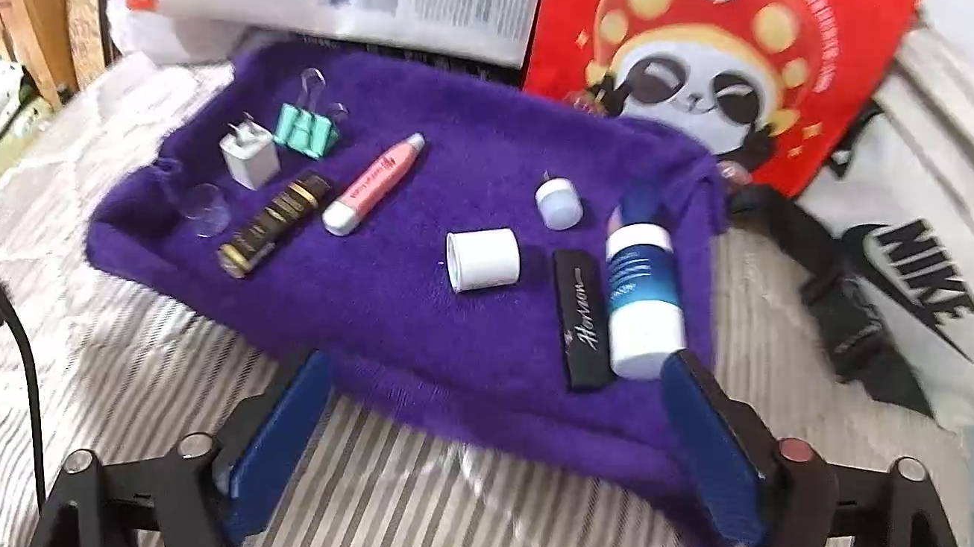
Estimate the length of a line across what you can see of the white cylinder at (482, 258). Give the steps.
Real size ~ 2.9 cm
Opposite edges: (480, 231), (486, 288)
Size in the image = sqrt((486 - 480)**2 + (288 - 231)**2) = 57 px
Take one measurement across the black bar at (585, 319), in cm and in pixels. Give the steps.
Real size ~ 2.5 cm
Opposite edges: (559, 323), (607, 316)
Size in the image = sqrt((607 - 559)**2 + (323 - 316)**2) = 49 px
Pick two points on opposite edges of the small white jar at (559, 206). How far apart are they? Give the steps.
Real size ~ 3.0 cm
Opposite edges: (551, 179), (567, 228)
Size in the image = sqrt((567 - 551)**2 + (228 - 179)**2) = 52 px
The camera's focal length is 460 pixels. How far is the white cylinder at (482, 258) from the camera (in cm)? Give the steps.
Distance = focal length * real size / size in the image = 460 * 2.9 / 57 = 23.4 cm
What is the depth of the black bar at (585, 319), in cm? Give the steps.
Distance = focal length * real size / size in the image = 460 * 2.5 / 49 = 23.5 cm
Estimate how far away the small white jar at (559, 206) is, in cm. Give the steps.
Distance = focal length * real size / size in the image = 460 * 3.0 / 52 = 26.5 cm
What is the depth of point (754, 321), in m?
0.252
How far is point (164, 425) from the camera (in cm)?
16.7
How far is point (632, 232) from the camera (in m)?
0.235
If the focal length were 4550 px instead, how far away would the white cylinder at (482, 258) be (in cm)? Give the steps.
Distance = focal length * real size / size in the image = 4550 * 2.9 / 57 = 231.5 cm
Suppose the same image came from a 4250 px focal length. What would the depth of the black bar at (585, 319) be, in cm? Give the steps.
Distance = focal length * real size / size in the image = 4250 * 2.5 / 49 = 216.8 cm
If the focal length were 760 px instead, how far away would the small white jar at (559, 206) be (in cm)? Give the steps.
Distance = focal length * real size / size in the image = 760 * 3.0 / 52 = 43.8 cm
